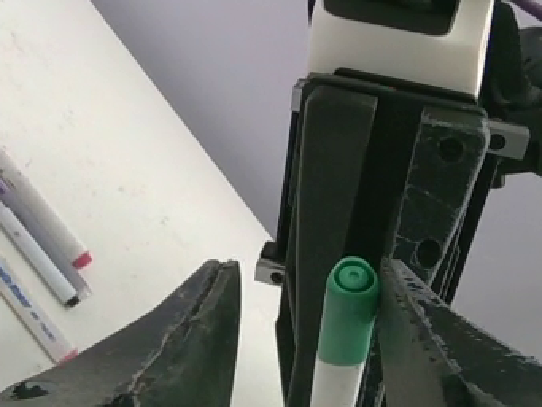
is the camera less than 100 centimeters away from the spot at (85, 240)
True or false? true
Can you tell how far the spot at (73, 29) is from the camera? The distance between the camera and the spot at (73, 29) comes out to 61.8 centimeters.
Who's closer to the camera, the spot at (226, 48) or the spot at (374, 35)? Depth-wise, of the spot at (226, 48) and the spot at (374, 35), the nearer is the spot at (374, 35).
